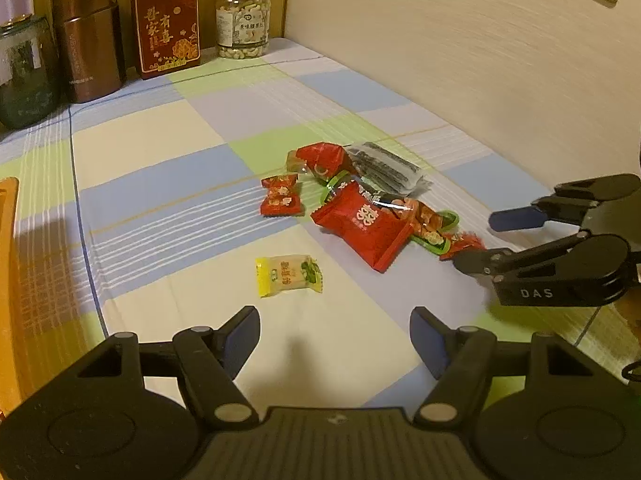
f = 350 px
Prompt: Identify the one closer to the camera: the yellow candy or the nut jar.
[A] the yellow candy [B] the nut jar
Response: [A] the yellow candy

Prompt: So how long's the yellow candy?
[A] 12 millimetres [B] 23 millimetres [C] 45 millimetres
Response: [C] 45 millimetres

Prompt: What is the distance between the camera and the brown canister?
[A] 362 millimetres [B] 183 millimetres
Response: [A] 362 millimetres

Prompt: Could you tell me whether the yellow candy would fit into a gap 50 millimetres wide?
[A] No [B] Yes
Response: [B] Yes

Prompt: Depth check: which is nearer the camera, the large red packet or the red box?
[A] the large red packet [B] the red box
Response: [A] the large red packet

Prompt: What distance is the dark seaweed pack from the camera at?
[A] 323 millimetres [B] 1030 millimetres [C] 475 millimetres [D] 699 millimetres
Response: [A] 323 millimetres

